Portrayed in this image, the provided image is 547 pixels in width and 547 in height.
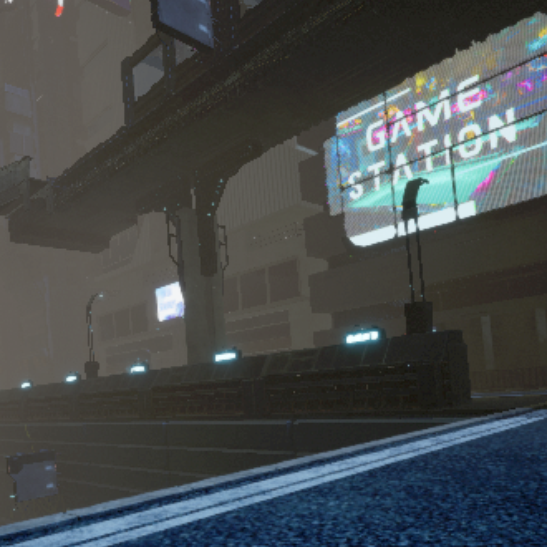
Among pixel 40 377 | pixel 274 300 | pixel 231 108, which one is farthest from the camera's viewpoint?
pixel 40 377

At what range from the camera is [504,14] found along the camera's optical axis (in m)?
18.5

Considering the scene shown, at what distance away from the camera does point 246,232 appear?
38.5m

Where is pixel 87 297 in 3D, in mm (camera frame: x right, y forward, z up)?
(-20538, 56329, -2542)

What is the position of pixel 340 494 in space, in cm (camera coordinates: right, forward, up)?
(54, 424, -180)

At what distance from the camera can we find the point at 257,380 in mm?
17381

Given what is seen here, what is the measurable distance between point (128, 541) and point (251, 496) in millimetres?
1458

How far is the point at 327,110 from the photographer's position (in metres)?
22.2

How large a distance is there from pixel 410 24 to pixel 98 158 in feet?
44.3

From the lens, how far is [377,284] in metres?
26.7

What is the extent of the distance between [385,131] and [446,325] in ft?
30.5

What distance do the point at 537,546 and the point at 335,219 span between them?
2610 cm

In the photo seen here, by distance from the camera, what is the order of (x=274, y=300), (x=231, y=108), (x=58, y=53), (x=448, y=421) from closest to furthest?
(x=448, y=421), (x=231, y=108), (x=274, y=300), (x=58, y=53)

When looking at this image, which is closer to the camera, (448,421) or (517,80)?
(448,421)

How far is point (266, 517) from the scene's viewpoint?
11.7 ft

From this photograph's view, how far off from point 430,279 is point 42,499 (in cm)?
2239

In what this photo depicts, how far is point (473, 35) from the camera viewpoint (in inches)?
759

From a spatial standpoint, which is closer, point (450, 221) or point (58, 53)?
point (450, 221)

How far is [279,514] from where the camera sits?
3.64m

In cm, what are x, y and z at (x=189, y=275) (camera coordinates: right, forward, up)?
(-379, 2366, -17)

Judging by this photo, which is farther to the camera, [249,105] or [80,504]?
[80,504]

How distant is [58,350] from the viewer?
53807 mm

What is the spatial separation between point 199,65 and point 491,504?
64.9 ft
